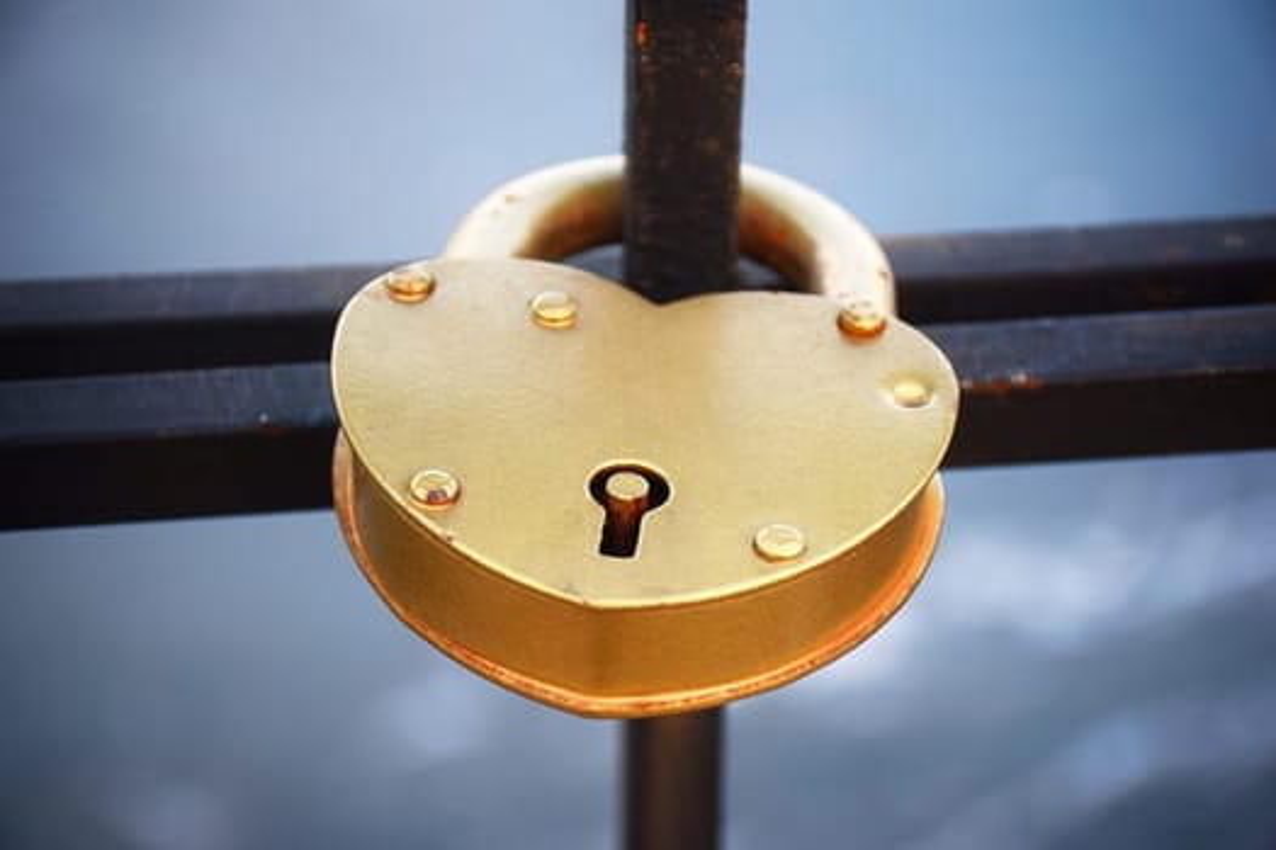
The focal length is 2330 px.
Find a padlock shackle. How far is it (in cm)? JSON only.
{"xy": [764, 229], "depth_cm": 29.2}
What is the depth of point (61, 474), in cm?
27.0
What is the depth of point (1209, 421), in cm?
28.7
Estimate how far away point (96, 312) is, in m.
0.293
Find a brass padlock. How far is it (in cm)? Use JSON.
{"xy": [640, 450], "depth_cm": 23.1}
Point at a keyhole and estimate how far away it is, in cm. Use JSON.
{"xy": [625, 503], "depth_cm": 22.4}
